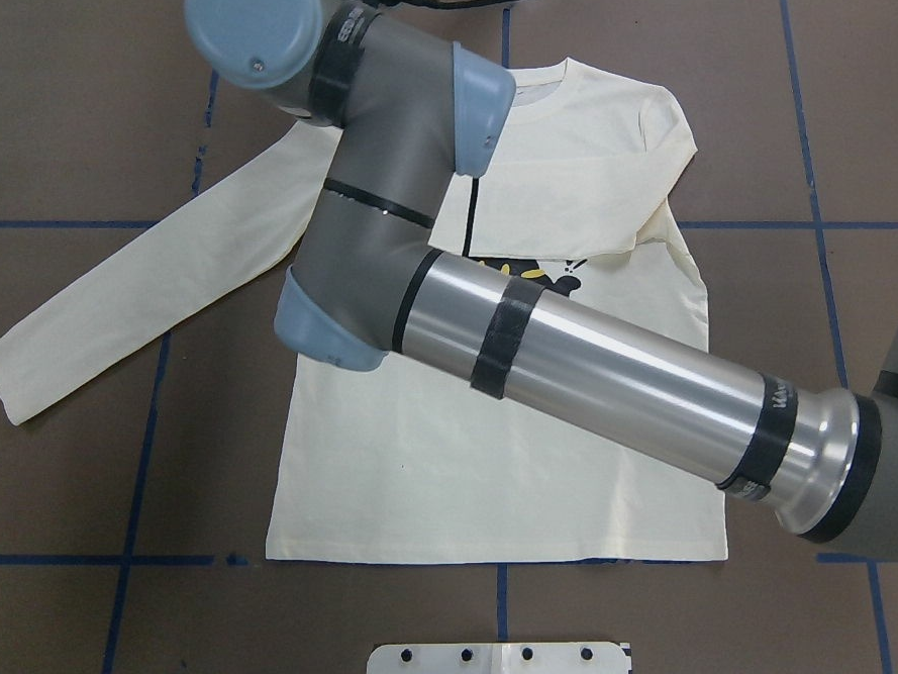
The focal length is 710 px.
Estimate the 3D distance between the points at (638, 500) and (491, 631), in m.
0.206
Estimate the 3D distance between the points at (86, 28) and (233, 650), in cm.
85.6
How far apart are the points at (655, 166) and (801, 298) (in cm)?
24.7
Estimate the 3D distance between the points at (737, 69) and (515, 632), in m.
0.779
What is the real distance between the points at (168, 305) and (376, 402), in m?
0.285
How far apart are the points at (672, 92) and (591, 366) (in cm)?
65.5
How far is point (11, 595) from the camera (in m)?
0.737
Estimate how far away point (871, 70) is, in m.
0.985
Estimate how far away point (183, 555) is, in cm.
75.7
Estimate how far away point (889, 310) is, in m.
0.860
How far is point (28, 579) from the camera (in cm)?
73.9
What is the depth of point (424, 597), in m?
0.741
